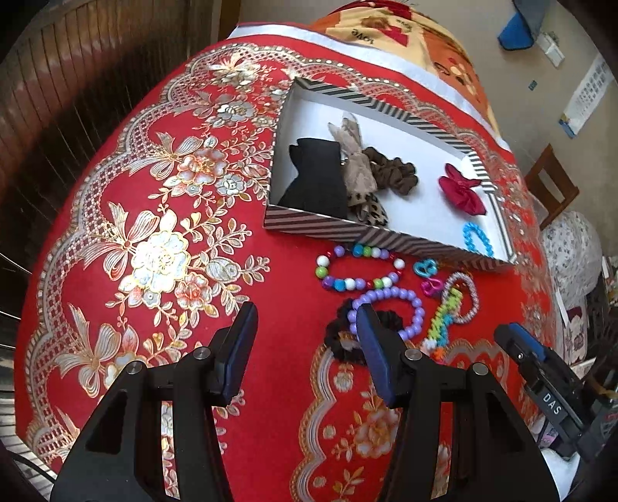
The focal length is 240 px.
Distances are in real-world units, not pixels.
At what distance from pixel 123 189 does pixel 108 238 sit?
5.3cm

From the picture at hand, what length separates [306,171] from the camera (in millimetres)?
182

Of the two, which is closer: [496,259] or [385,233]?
[385,233]

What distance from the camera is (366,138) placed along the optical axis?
0.283 m

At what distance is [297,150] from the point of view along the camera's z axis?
8.56 inches

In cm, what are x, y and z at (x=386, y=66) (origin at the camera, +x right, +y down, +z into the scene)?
(15.4, -35.5, 33.2)

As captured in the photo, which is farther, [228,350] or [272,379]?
[272,379]

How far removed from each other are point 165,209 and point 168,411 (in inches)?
6.54

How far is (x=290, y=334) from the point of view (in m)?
0.170

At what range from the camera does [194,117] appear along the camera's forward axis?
0.768ft

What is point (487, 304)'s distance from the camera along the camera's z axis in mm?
233

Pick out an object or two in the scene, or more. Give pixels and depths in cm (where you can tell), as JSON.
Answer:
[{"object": "black pouch", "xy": [315, 182], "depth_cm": 17.7}, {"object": "striped box", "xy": [328, 227], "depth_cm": 18.2}, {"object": "purple bead bracelet", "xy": [386, 309]}, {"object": "red floral cloth", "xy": [162, 251], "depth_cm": 16.9}, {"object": "multicolour bead bracelet", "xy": [357, 272]}]

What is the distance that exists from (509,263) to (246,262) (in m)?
0.311

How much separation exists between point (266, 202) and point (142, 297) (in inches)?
4.78

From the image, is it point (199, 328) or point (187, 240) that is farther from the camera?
point (187, 240)

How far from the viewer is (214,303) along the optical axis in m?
0.165

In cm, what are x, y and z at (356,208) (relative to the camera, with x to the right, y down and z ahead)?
(4.6, -4.1, 21.3)

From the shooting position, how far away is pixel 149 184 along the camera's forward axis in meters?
0.187
